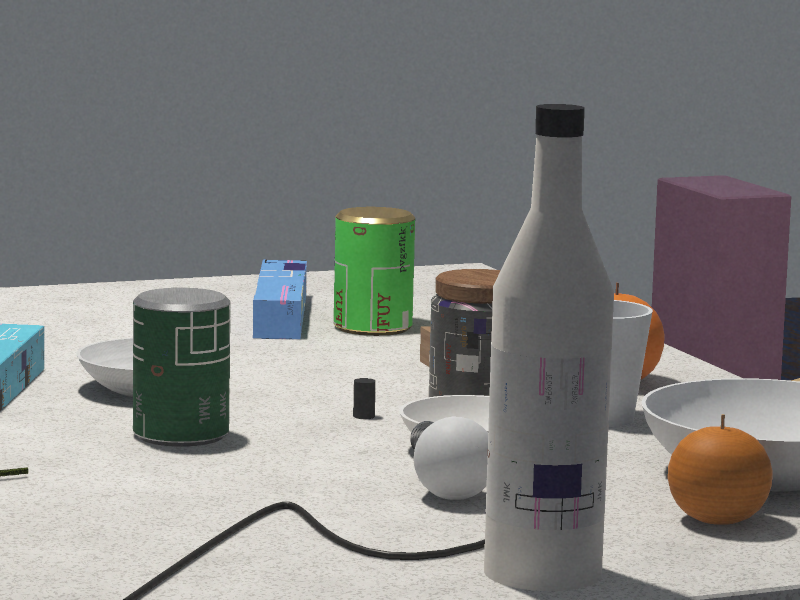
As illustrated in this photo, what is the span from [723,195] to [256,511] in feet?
10.864

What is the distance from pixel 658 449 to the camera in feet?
6.157

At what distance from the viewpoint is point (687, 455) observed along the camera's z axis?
1663 mm

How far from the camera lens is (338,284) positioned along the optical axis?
2.259 m

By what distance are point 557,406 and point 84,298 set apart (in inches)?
38.28

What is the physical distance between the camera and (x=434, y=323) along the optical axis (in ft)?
6.472

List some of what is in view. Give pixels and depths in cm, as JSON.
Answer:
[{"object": "bulb", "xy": [451, 457], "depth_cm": 169.5}, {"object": "box", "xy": [280, 300], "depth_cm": 222.0}]

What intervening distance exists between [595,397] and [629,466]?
0.320 meters

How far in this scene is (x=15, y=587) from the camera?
4.959ft

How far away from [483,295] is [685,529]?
1.131ft

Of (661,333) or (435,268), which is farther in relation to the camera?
(435,268)

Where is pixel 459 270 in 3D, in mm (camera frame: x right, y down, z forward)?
(49, -24, 2006)

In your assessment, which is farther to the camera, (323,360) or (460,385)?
(323,360)

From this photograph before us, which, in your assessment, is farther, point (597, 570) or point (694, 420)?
point (694, 420)

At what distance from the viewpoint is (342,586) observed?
1529mm

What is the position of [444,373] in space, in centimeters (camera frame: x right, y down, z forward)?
(3.6, 5.9, 196.7)

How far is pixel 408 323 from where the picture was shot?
2.267 metres

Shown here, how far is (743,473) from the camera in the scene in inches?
64.97
